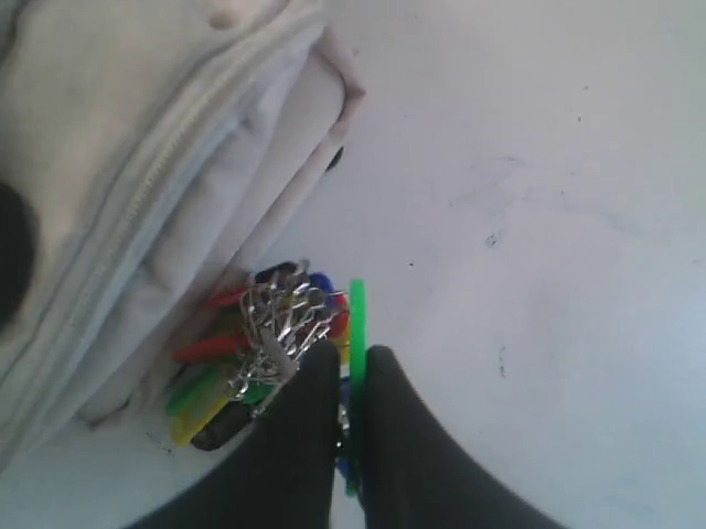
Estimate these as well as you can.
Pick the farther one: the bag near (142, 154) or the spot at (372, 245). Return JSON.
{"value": "spot at (372, 245)"}
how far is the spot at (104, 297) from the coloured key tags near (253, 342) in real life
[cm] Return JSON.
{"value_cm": 13.2}
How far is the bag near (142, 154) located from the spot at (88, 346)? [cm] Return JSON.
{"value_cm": 5.2}
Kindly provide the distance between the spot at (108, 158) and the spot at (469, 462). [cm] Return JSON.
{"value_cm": 10.1}
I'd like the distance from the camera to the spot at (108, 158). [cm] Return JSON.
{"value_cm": 12.7}
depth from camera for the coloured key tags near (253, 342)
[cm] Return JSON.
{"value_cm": 26.0}
